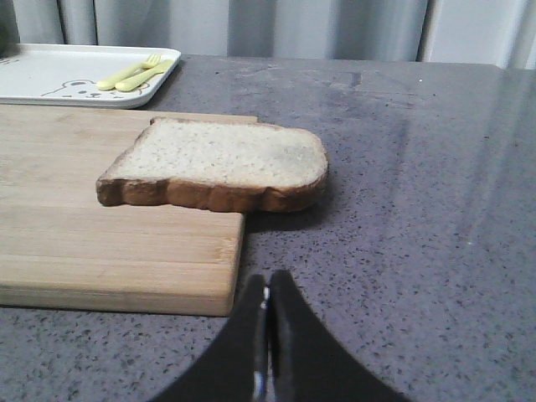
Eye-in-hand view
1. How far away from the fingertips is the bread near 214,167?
I'd put it at 156 millimetres.
